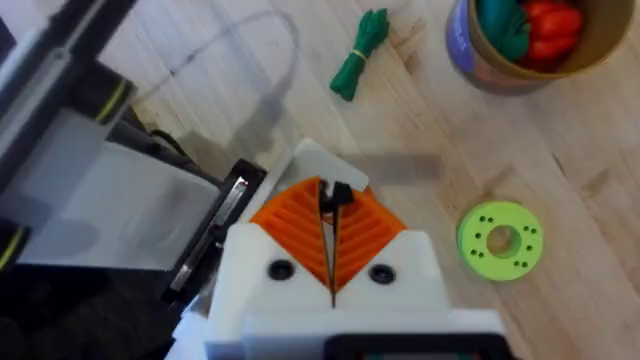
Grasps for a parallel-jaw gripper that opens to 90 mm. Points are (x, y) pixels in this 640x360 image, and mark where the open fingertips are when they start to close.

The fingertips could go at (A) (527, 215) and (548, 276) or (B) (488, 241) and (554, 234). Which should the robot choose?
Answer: B

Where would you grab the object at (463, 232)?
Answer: [[495, 238], [517, 195]]

